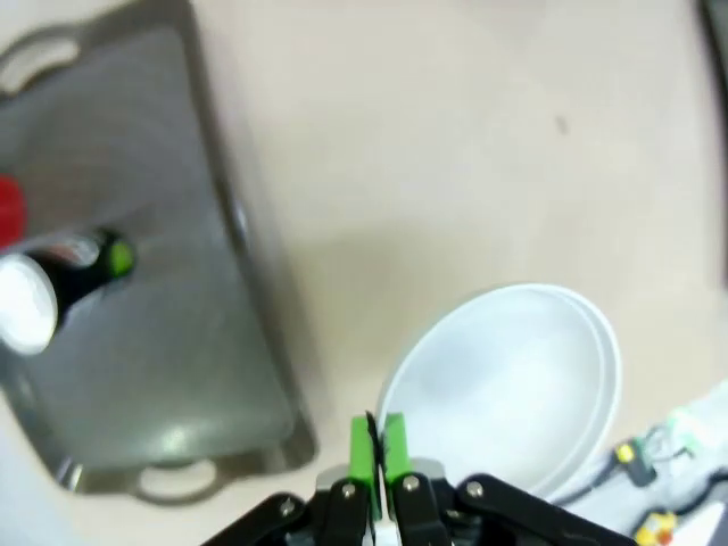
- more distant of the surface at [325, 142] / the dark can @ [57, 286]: The surface at [325, 142]
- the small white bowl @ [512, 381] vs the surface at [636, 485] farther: The surface at [636, 485]
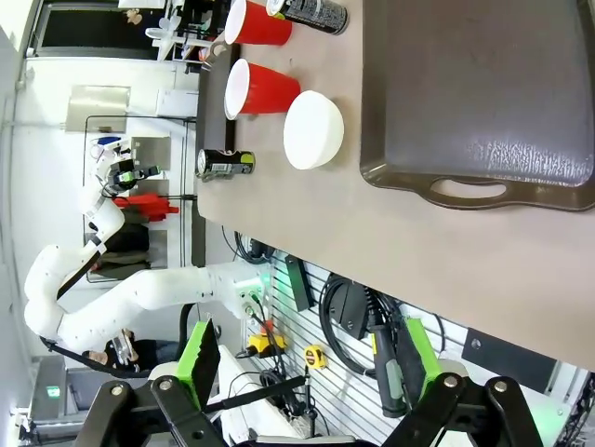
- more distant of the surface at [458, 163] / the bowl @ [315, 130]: The bowl @ [315, 130]
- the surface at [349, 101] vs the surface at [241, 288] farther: The surface at [241, 288]
